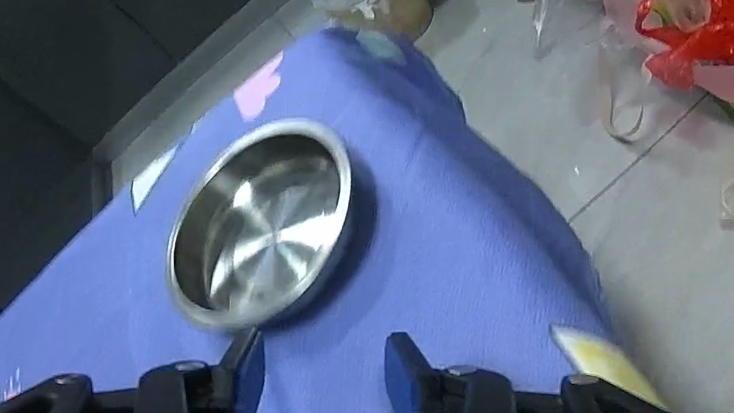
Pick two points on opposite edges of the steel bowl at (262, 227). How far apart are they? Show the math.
Actual size: about 12.0 cm
Edges: (207, 327), (321, 125)
Size in the image = sqrt((321 - 207)^2 + (327 - 125)^2) = 232 px
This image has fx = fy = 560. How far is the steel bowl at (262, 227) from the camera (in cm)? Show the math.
Depth = focal length * actual size / size in the image = 560 * 12.0 / 232 = 29.0 cm
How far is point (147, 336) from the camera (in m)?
0.324
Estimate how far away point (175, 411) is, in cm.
7.8
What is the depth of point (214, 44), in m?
1.527
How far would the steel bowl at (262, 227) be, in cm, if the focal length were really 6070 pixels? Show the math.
Depth = focal length * actual size / size in the image = 6070 * 12.0 / 232 = 314.0 cm
